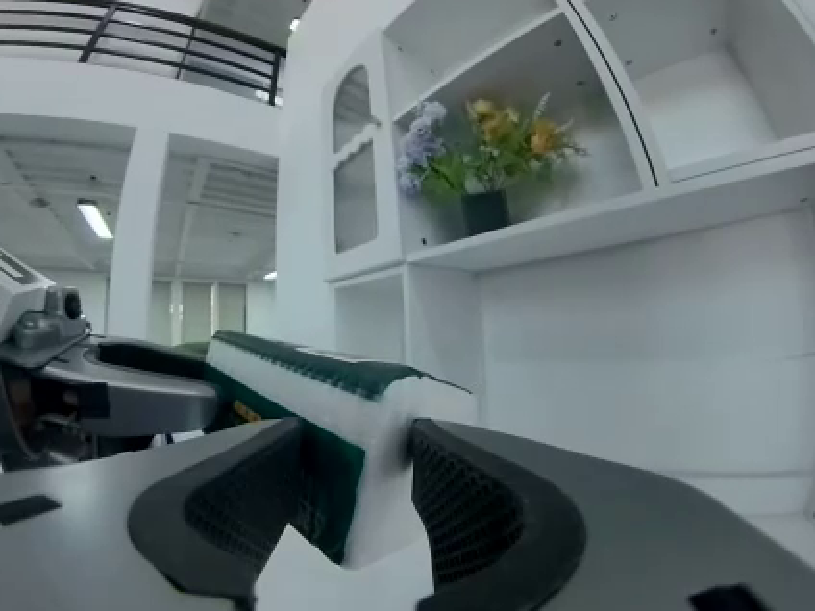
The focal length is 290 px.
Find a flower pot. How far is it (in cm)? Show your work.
Pixel: (487, 212)
Edges: (463, 216), (509, 207)
Apparent size = √((509 - 463)² + (216 - 207)²) = 47 px
Real size ≈ 9.1 cm
Depth = focal length · real size / apparent size = 290 · 9.1 / 47 = 56.1 cm
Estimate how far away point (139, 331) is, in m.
1.310
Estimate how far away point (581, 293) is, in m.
0.491
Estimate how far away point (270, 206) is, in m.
2.914
